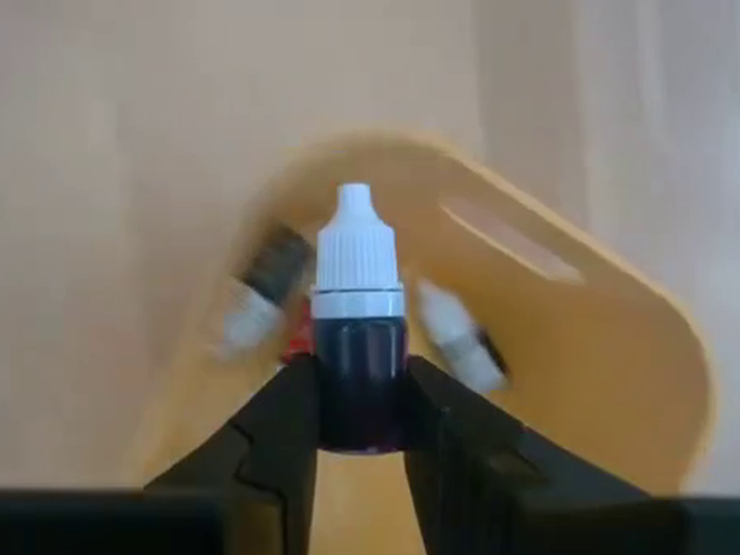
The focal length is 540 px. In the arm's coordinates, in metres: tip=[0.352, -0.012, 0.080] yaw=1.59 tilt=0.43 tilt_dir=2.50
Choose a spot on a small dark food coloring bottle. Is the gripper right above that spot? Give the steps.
Small dark food coloring bottle: at (357, 350)
Going straight down, the gripper lands at: (354, 383)
Gap right in the image ~ -0.004 m
Gap up in the image ~ 0.009 m
Image right, in the arm's axes = (cos(yaw), sin(yaw)) = (cos(1.59), sin(1.59)) = (-0.019, 1.000)
Image up, in the arm's axes = (-sin(yaw), cos(yaw)) = (-1.000, -0.019)
Move = gap right * image right + gap up * image up = -0.004 * (-0.019, 1.000) + 0.009 * (-1.000, -0.019) = (-0.009, -0.004) m
Goal = tip + move = (0.352, -0.012) + (-0.009, -0.004) = (0.343, -0.016) m
Distance to move = sqrt((-0.009)**2 + (-0.004)**2) = 0.010 m
Lined up (within 0.02 m)? 0.010 < 0.02, so yes
